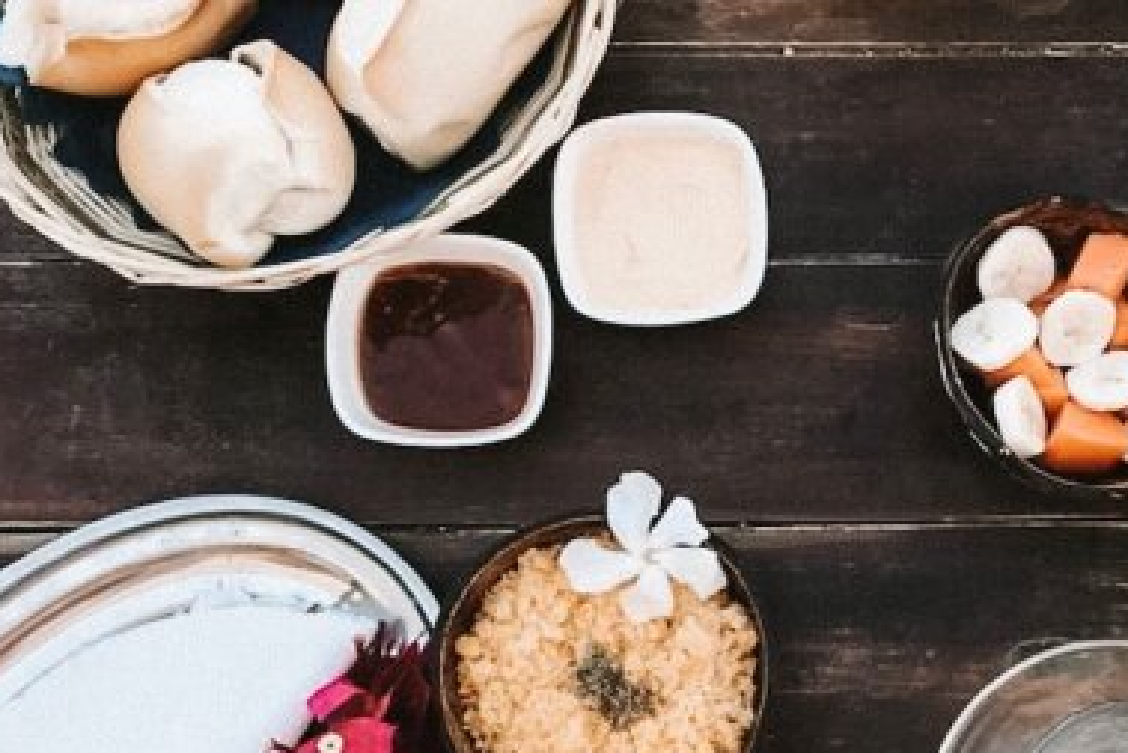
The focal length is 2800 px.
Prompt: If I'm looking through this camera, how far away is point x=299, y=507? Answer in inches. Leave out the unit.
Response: 39.1

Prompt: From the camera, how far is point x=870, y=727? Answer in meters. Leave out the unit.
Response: 1.008

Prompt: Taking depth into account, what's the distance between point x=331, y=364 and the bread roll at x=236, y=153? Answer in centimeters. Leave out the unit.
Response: 9.4

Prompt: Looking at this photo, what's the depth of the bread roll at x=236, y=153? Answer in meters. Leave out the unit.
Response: 0.917

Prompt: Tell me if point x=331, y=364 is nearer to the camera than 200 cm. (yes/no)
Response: Yes.

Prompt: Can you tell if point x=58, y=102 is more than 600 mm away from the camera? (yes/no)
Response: Yes.

